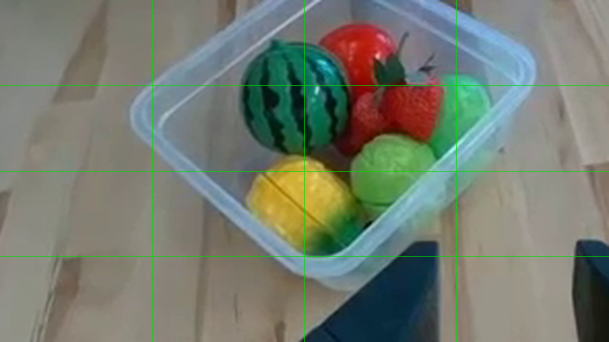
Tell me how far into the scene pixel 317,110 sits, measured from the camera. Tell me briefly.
The range from the camera to pixel 317,110 is 37.9 centimetres.
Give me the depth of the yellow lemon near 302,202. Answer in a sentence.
From the viewpoint of this photo, the yellow lemon near 302,202 is 36.9 centimetres away.
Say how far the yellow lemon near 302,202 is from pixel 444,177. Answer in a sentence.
A straight line from the yellow lemon near 302,202 to pixel 444,177 would be 8.0 centimetres long.
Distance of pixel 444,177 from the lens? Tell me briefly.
The camera is separated from pixel 444,177 by 33.0 centimetres.
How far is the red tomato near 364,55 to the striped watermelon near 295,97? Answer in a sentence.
The estimated distance from the striped watermelon near 295,97 to the red tomato near 364,55 is 5.1 centimetres.
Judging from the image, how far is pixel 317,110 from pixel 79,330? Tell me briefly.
The estimated distance from pixel 79,330 to pixel 317,110 is 17.5 centimetres.
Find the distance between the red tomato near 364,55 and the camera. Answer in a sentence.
The distance between the lens and the red tomato near 364,55 is 39.7 centimetres.
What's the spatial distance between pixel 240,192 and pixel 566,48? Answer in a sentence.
The segment joining pixel 240,192 and pixel 566,48 has a length of 23.4 centimetres.
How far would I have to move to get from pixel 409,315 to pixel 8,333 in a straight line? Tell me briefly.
Pixel 409,315 and pixel 8,333 are 38.3 centimetres apart.
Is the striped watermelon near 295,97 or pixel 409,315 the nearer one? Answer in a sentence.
Out of the striped watermelon near 295,97 and pixel 409,315, closest to the camera is pixel 409,315.
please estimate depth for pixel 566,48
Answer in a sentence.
Seen from the camera, pixel 566,48 lies at a depth of 43.7 centimetres.
